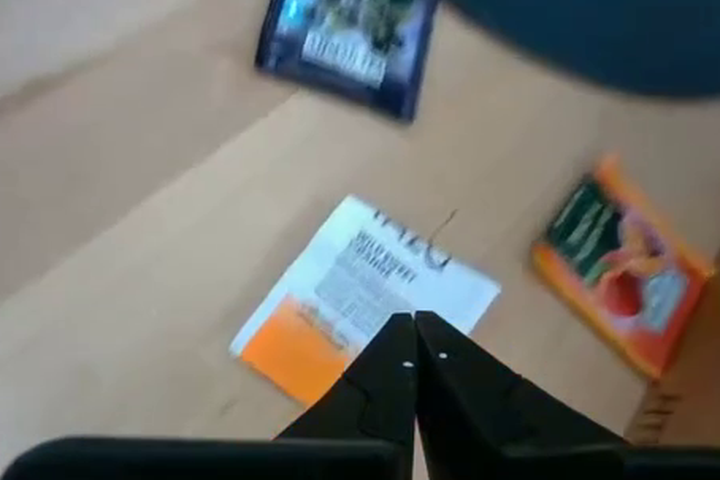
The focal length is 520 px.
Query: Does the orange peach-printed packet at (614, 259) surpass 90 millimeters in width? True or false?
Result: False
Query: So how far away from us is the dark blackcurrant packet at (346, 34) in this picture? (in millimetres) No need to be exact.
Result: 195
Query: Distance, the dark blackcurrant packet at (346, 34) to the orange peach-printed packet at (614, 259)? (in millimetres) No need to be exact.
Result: 142
